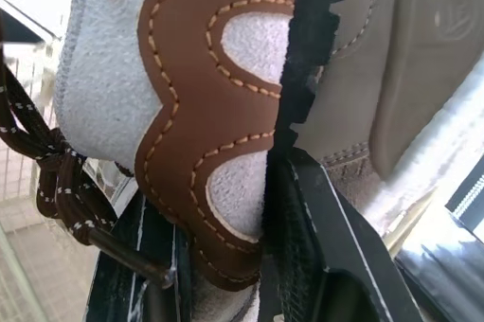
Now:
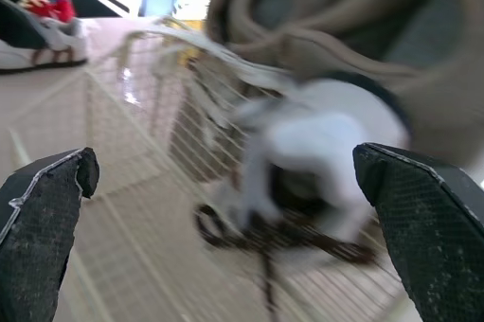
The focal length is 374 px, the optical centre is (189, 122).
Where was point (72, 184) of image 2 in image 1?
on the gripper
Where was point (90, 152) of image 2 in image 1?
on the gripper
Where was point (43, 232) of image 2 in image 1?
on the gripper
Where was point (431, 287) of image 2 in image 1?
on the gripper
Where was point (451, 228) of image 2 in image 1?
on the gripper
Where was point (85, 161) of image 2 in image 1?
on the gripper
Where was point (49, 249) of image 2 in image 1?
on the gripper
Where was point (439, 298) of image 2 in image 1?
on the gripper
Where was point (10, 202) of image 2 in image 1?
on the gripper
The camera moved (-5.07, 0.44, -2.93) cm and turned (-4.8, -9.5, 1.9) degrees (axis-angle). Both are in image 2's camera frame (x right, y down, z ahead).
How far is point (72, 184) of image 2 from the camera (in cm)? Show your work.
Same point in image 1: it moves with the camera, so can't triangulate
Depth by eye ≈ 9.3 cm
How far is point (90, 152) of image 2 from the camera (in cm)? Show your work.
Same point in image 1: it moves with the camera, so can't triangulate
Depth by eye ≈ 10.5 cm
